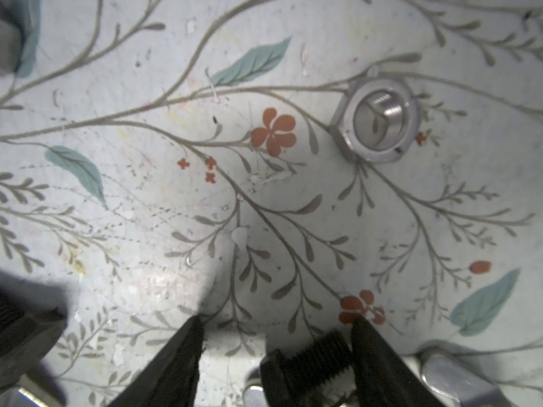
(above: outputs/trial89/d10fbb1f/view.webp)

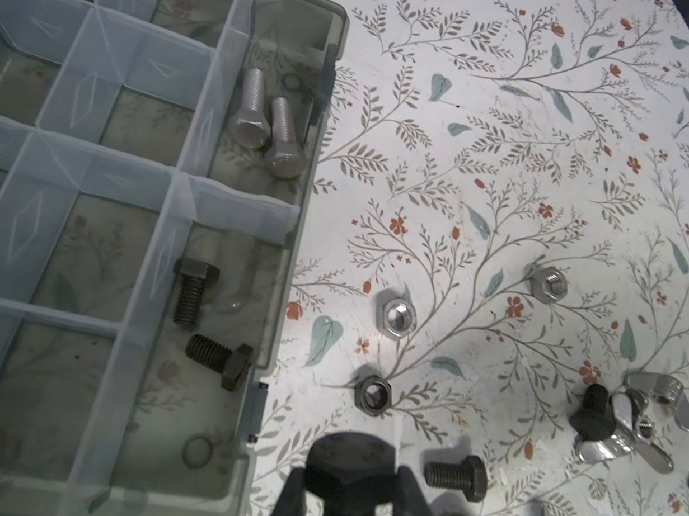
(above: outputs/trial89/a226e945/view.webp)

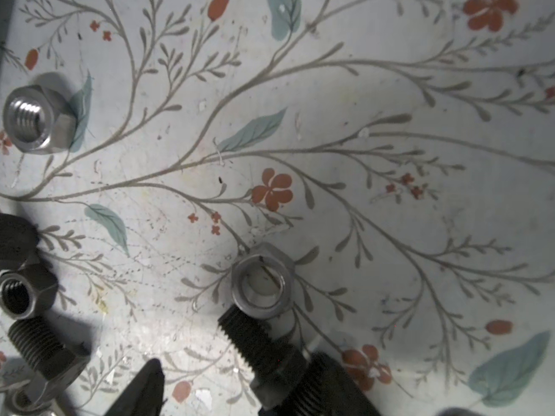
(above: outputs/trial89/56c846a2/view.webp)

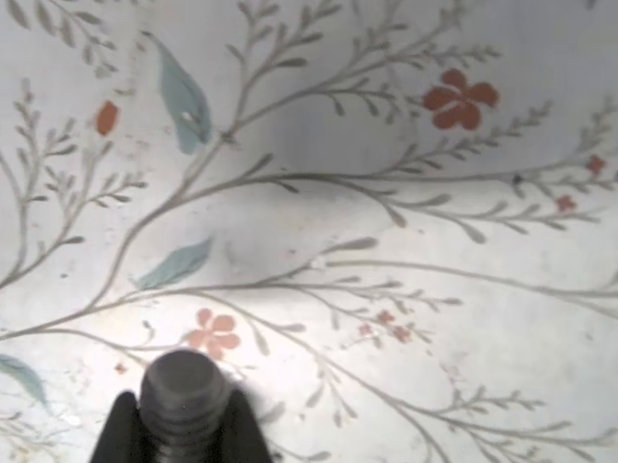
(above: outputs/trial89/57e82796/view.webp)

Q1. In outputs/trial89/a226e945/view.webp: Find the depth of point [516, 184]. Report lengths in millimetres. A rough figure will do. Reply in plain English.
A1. Somewhere near 319 millimeters.

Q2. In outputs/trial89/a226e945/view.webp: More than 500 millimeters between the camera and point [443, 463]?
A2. No

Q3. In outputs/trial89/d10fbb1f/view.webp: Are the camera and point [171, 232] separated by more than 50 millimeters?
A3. Yes

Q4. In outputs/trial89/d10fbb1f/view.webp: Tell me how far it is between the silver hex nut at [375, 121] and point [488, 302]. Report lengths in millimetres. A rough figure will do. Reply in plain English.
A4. ~84 millimeters

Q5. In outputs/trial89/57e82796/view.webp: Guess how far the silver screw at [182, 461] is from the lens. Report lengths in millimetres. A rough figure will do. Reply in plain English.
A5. Maybe 83 millimeters.

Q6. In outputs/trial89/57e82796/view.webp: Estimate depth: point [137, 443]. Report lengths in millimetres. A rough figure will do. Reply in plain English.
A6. That's 80 millimeters.

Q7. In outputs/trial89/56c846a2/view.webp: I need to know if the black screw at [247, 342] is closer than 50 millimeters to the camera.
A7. No

